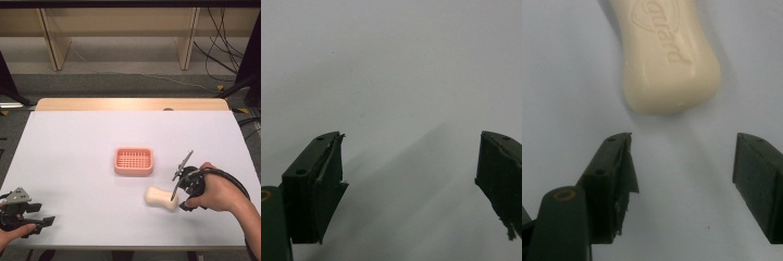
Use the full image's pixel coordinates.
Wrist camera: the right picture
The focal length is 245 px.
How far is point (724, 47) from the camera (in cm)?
14.4
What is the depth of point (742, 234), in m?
0.162
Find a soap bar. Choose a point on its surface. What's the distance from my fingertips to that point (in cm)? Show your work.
Where the fingertips would meet: at (679, 153), depth ≈ 11.2 cm
Soap bar: at (670, 53), depth ≈ 11.8 cm
Forward = object depth - fingertip depth = 11.8 - 11.2 = 0.6 cm
Right of the fingertips ≈ -0.4 cm
Down from the fingertips ≈ -4.8 cm
Straight-line distance = √(forward² + right² + down²) = √(0.6² + (-0.4)² + (-4.8)²) = 4.9 cm
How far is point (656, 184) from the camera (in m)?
0.158
